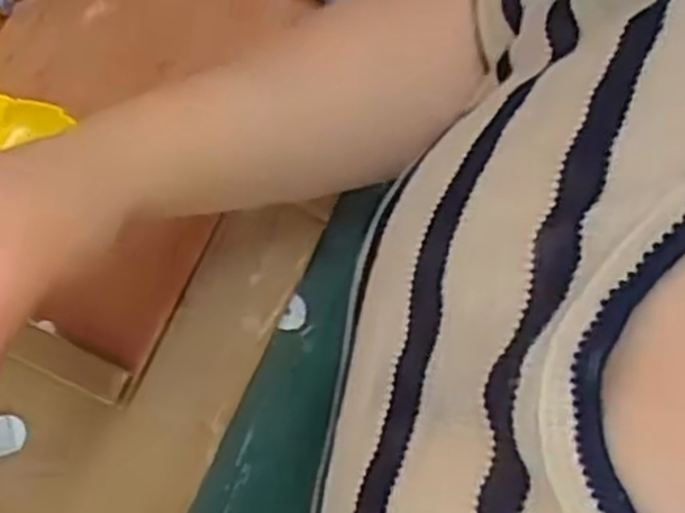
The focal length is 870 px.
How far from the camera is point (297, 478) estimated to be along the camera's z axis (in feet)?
1.54

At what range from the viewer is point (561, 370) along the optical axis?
232 mm

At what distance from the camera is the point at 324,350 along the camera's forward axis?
473 mm

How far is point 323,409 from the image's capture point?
47.1cm

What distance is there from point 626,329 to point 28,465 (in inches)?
13.06

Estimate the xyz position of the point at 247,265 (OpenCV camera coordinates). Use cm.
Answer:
(-5.3, 0.5, 47.6)

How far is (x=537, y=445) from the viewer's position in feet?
0.76

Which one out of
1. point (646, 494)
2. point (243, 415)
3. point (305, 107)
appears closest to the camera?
point (646, 494)

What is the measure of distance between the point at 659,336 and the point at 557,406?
31 millimetres

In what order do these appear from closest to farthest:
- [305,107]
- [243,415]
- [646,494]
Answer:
[646,494]
[305,107]
[243,415]

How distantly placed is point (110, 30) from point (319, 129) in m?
0.17

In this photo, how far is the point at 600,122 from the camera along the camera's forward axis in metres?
0.25

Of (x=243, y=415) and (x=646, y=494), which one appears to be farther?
(x=243, y=415)

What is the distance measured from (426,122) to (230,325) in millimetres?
163

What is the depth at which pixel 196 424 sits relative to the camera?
0.46m

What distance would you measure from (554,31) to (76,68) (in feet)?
0.88

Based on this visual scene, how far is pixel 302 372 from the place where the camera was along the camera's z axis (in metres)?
0.47

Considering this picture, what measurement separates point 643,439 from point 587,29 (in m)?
0.14

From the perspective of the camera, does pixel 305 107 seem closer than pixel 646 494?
No

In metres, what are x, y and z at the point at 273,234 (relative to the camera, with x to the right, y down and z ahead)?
(-0.039, -0.013, 0.478)

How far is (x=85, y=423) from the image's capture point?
0.45 meters

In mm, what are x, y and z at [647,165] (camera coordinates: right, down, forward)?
(78, -24, 235)
